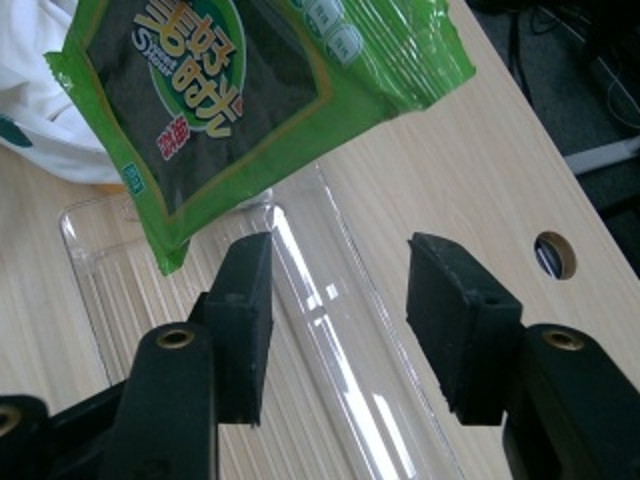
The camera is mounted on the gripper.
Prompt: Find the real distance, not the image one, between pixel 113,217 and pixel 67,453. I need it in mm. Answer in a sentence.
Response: It comes to 275 millimeters.

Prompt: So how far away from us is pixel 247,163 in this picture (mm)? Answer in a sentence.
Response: It's 146 millimeters away.

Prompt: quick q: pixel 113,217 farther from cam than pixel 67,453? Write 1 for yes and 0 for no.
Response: 1

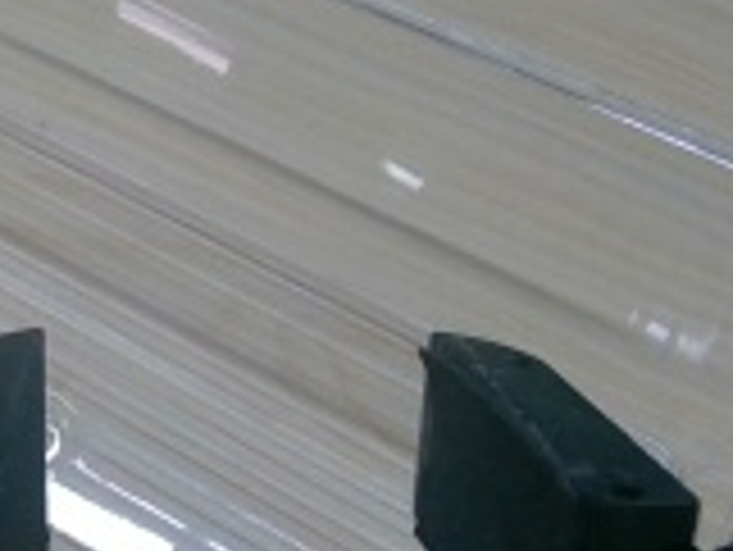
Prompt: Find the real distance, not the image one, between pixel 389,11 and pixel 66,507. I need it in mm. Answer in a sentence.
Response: It comes to 210 millimeters.

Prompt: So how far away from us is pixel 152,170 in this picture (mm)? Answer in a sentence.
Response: It's 265 millimeters away.

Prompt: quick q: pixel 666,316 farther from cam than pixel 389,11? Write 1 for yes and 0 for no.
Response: 0

